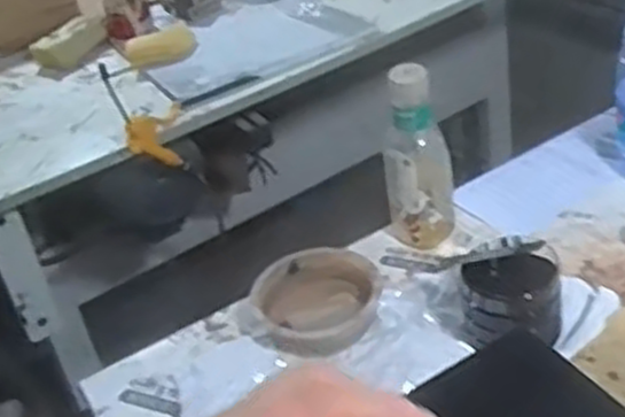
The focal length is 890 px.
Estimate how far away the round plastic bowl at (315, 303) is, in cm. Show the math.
Endpoints: (247, 303), (379, 303)
Physical size ≈ 13.2 cm
Size in the image = 379 - 247 = 132 px
Distance from the camera = focal length * physical size / size in the image = 890 * 13.2 / 132 = 89.0 cm
